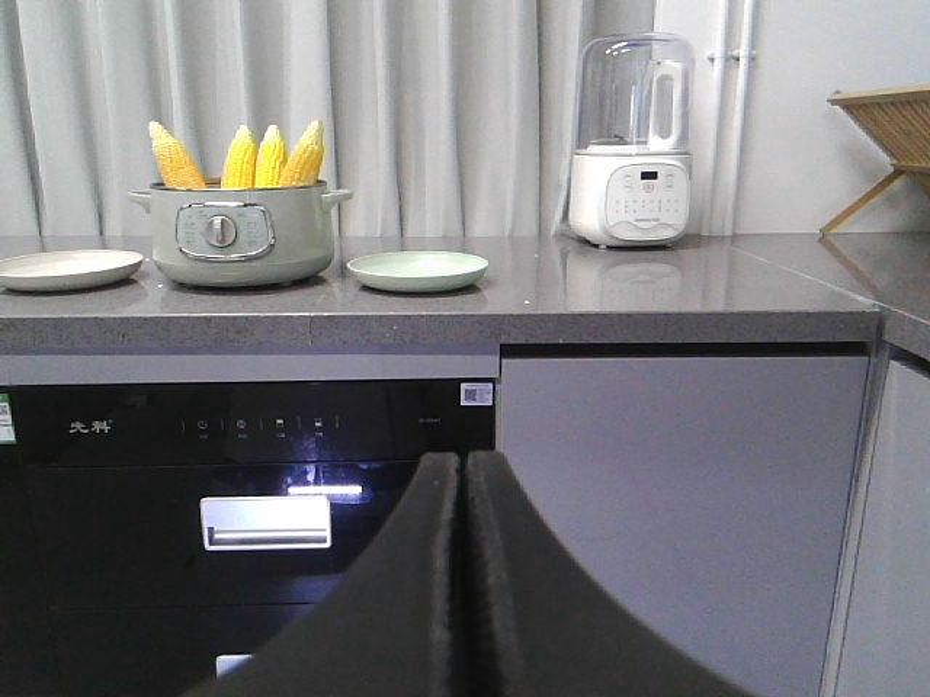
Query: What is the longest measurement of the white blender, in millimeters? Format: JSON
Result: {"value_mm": 362}
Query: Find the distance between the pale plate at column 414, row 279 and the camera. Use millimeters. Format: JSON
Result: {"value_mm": 920}
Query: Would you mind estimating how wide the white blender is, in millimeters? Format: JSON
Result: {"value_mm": 214}
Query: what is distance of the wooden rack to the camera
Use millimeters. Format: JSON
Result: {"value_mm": 1245}
